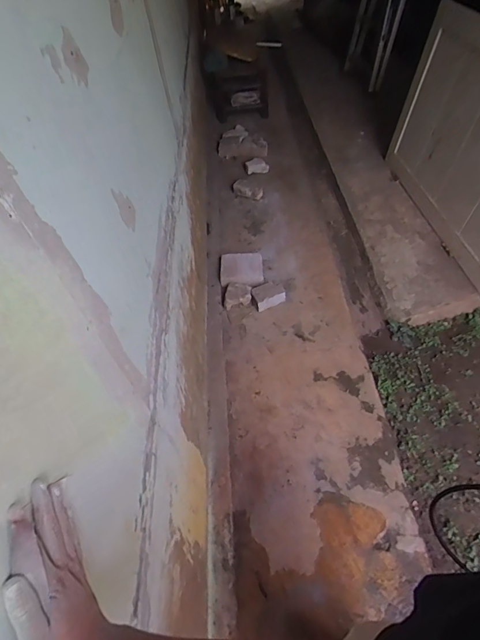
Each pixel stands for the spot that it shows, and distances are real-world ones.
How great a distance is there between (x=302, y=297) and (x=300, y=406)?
0.604 meters

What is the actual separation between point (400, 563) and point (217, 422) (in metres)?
0.793

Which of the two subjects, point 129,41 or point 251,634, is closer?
point 129,41

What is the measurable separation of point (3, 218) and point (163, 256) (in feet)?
2.259

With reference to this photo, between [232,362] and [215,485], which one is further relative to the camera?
[232,362]

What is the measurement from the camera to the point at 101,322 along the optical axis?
1.891 feet

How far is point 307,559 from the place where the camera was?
1245mm

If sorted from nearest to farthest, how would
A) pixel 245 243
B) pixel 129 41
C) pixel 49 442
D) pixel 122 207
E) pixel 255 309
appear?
pixel 49 442 → pixel 122 207 → pixel 129 41 → pixel 255 309 → pixel 245 243

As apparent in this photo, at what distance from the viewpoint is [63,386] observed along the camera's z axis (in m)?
0.458

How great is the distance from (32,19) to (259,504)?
1419 mm

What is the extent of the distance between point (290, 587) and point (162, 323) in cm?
96.1

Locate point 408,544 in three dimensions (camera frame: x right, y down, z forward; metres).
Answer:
(0.561, 0.750, 1.247)

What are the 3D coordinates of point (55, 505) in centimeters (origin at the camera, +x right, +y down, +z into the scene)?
(-19.5, 19.6, 39.4)

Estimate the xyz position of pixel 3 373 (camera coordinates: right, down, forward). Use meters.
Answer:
(-0.222, 0.050, 0.351)

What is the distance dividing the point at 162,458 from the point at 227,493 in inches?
26.24

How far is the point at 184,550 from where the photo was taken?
98.0 centimetres

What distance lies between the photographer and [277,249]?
2.185 metres

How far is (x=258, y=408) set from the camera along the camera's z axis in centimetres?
159.4

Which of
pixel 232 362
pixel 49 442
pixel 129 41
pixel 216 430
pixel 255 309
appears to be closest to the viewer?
pixel 49 442

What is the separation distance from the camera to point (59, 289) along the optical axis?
0.463 meters

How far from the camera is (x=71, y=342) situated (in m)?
0.487

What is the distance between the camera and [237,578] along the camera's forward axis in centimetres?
122.0

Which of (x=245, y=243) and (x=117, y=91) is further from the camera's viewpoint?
(x=245, y=243)
